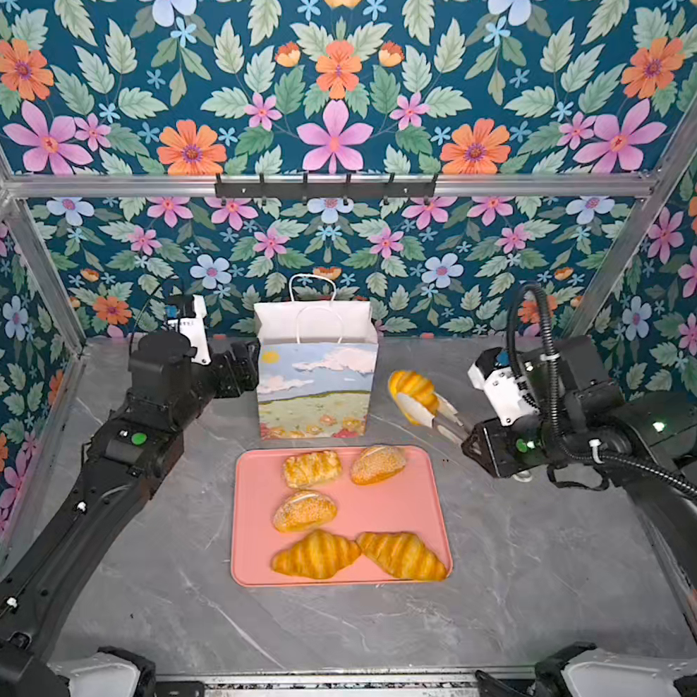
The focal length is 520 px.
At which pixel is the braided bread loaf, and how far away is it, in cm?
(302, 470), 96.3 cm
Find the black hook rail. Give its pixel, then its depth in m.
(305, 188), 0.922 m
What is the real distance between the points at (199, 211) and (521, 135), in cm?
59.6
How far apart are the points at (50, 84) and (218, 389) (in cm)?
58.6
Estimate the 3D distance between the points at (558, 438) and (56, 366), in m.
1.083
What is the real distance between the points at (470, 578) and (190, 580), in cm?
47.9
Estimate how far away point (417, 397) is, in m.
0.777
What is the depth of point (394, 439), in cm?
106.3
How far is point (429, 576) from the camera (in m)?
0.848
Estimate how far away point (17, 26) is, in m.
0.767
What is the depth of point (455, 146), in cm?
91.0
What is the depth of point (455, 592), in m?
0.869
